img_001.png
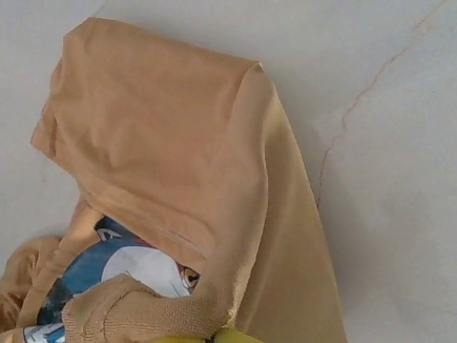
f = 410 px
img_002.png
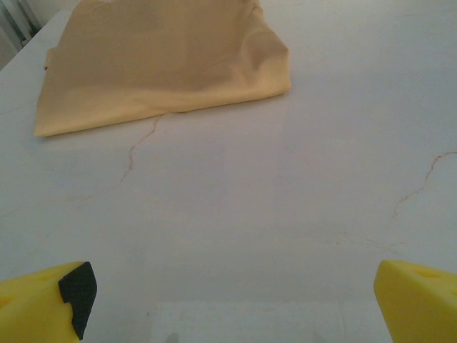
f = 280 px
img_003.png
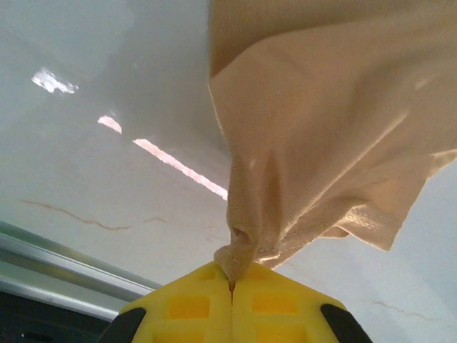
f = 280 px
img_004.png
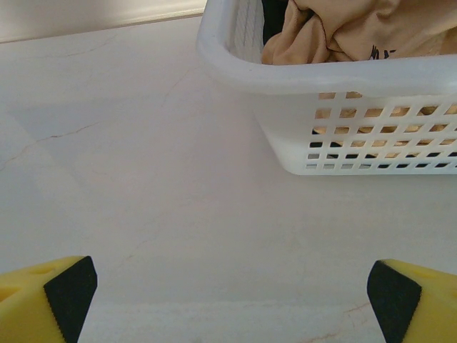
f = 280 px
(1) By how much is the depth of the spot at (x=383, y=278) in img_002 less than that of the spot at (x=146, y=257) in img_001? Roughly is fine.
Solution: 24 cm
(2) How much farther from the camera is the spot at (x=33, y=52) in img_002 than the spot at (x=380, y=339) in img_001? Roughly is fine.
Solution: 5 cm
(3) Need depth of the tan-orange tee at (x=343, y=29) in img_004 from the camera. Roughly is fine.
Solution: approximately 18 cm
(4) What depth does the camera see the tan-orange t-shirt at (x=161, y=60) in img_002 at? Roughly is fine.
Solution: approximately 24 cm
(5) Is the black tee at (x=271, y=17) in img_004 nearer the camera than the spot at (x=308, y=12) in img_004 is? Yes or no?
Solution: no
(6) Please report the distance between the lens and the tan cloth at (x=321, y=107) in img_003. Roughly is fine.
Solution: approximately 12 cm
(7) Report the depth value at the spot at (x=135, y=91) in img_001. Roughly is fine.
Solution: approximately 35 cm
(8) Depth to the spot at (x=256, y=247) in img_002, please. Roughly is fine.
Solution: approximately 16 cm
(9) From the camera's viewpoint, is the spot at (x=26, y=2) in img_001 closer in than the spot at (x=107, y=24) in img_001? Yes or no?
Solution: no
